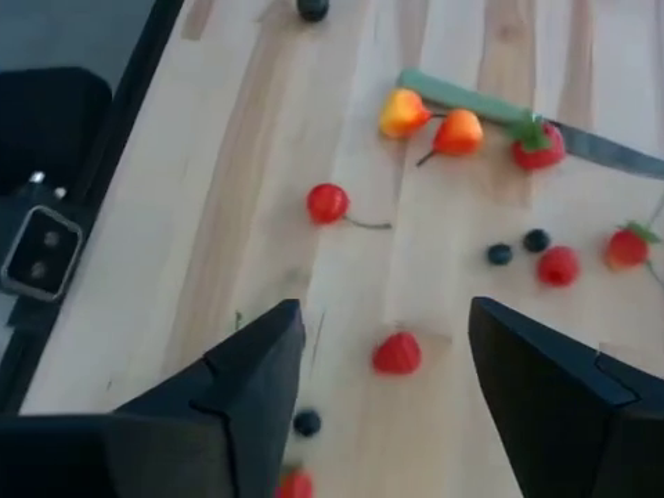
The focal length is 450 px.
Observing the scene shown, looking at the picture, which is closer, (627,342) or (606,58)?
(627,342)

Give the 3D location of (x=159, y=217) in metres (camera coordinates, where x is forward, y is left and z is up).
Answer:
(0.290, 0.108, 0.020)

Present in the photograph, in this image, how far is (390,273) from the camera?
0.278m

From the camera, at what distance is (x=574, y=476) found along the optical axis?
0.228 ft

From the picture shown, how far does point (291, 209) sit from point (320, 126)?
65 mm

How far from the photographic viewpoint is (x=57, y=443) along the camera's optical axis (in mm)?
37

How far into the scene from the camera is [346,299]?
0.273 metres

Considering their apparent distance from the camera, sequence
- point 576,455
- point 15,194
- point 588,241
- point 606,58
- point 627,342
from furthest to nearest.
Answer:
1. point 606,58
2. point 588,241
3. point 627,342
4. point 15,194
5. point 576,455

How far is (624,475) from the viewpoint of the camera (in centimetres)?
5.8

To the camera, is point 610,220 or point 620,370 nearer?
point 620,370

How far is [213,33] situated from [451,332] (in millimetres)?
274

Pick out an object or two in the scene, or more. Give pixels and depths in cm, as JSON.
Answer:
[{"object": "red berry", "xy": [397, 353], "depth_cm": 24.8}]

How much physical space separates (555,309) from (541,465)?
0.216m

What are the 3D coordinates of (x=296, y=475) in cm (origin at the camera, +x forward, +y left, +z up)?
(23.3, 1.8, -11.6)

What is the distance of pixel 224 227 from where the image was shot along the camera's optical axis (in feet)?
0.945

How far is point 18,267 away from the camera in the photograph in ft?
0.763

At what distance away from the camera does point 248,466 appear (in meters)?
0.069

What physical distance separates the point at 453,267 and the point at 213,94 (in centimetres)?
20.3
